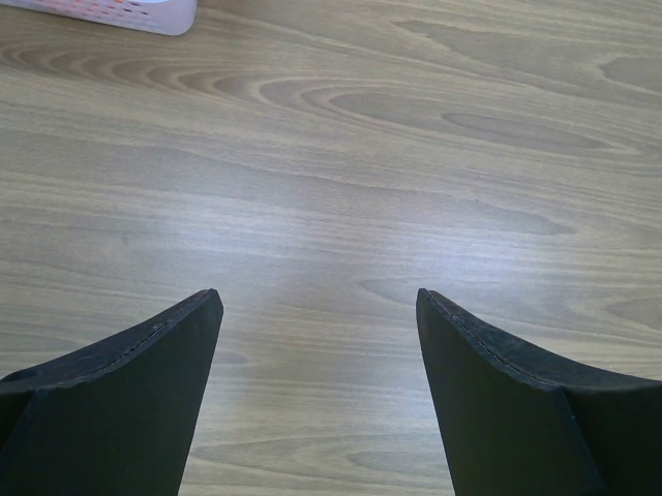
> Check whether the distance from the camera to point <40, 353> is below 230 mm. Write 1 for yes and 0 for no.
0
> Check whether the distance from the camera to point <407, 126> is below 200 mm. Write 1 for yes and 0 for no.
0
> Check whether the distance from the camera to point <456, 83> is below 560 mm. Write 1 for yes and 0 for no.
1
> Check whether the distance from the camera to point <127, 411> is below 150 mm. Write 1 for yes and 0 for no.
1
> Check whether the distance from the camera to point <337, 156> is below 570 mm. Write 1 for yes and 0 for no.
1
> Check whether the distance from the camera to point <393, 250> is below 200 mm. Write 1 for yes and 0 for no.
0
